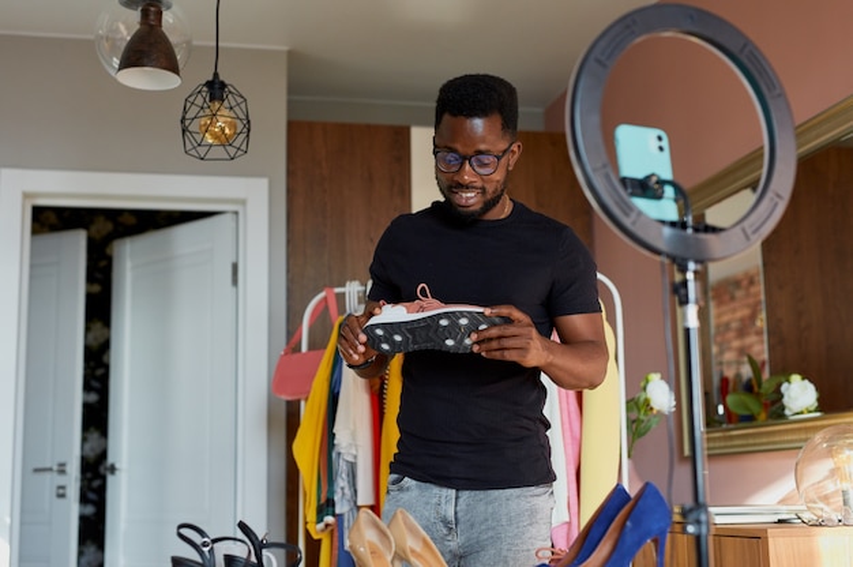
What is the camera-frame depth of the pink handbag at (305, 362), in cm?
358.2
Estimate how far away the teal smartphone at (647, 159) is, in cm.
105.2
